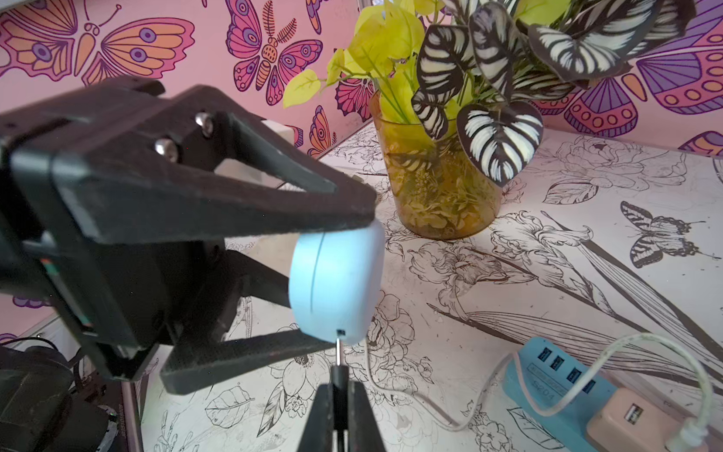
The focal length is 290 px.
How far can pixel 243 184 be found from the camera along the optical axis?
0.260 ft

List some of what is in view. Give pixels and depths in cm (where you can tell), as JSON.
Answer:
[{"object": "thin black cable plug", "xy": [340, 378]}, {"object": "pale-blue rounded plastic headset case", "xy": [336, 280], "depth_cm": 8.8}]

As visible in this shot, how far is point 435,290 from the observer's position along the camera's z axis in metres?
0.36

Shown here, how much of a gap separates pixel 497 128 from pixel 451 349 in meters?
0.20

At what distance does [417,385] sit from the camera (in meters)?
0.29

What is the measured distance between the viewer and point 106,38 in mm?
423

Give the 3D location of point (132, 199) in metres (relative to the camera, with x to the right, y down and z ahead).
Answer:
(-0.055, -0.006, 0.066)

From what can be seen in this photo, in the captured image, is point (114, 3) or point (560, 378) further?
point (114, 3)

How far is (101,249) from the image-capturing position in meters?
0.08

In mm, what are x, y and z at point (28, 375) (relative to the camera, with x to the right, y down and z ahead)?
(-300, 126, 239)

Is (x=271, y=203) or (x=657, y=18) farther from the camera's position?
(x=657, y=18)

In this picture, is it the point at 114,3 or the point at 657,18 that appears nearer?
the point at 657,18

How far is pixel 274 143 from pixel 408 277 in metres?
0.30

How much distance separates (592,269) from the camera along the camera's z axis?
33.3 cm

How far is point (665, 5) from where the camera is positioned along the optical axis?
0.680ft

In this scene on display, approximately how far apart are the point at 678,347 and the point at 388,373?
0.24 meters

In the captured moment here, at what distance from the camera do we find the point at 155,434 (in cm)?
30.5

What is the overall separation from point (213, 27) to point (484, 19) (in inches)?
20.40
